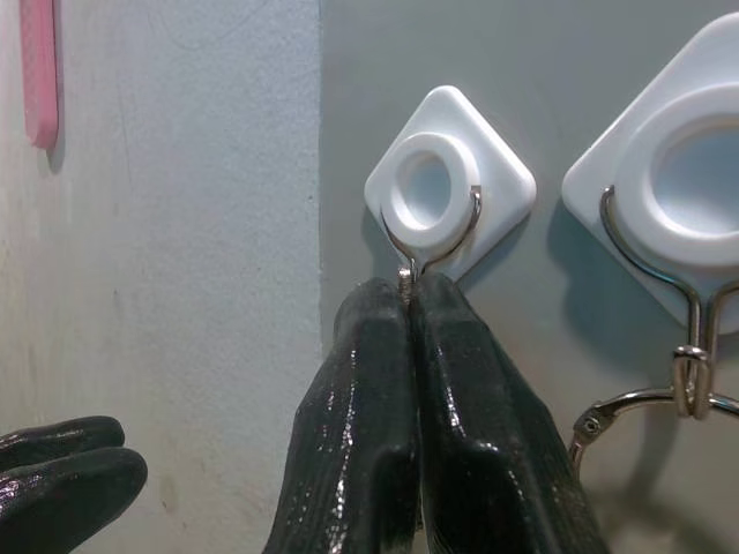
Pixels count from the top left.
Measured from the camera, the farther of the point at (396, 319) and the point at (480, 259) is the point at (480, 259).
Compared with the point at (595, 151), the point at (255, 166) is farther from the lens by 4 in.
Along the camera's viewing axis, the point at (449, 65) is 5 in out.
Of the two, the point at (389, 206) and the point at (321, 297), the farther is the point at (321, 297).
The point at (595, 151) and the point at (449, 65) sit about 2 in from each other.
